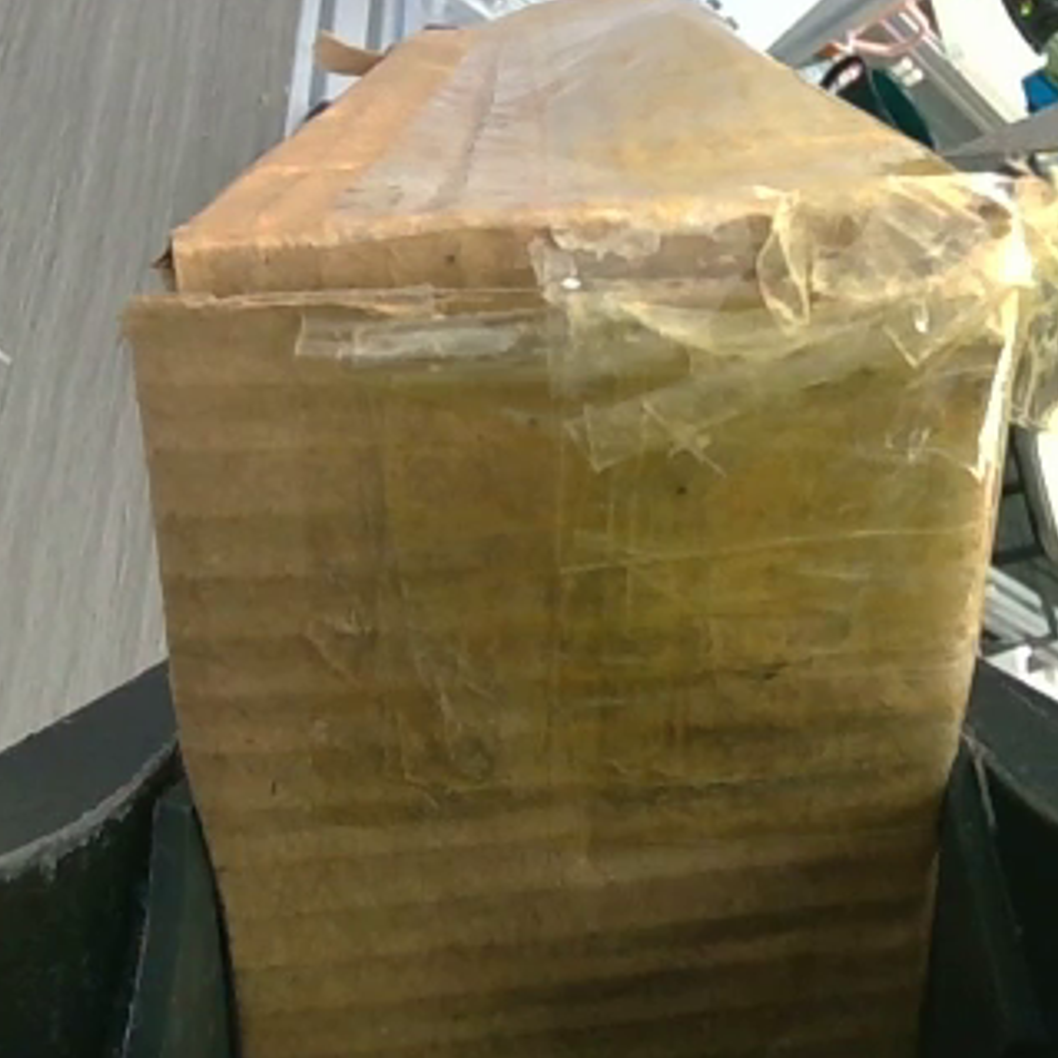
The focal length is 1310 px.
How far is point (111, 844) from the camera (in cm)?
8.0
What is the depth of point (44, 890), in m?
0.07
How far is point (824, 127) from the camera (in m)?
0.10
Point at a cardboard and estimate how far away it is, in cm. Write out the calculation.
Pixel: (582, 376)
Endpoints: (167, 593), (980, 593)
Apparent span = 980 - 167 = 813 px
True span ≈ 5.5 cm
Depth = focal length × true span / apparent span = 1310 × 5.5 / 813 = 8.9 cm
